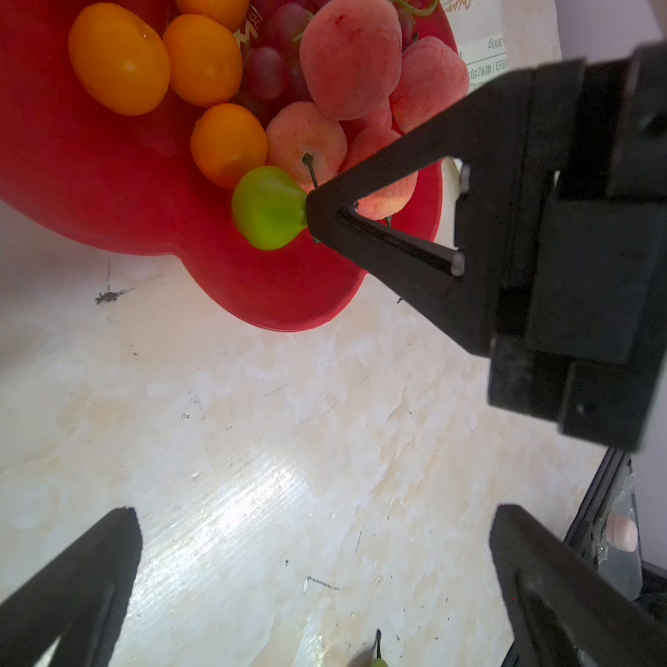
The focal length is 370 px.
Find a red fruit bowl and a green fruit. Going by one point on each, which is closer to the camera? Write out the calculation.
Red fruit bowl: at (15, 127), depth ≈ 10.3 cm
Green fruit: at (267, 207), depth ≈ 13.7 cm
Compare the depths: 10.3 < 13.7
Closer: red fruit bowl
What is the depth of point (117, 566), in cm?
8.6
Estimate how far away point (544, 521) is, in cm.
41.7
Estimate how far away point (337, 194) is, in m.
0.123
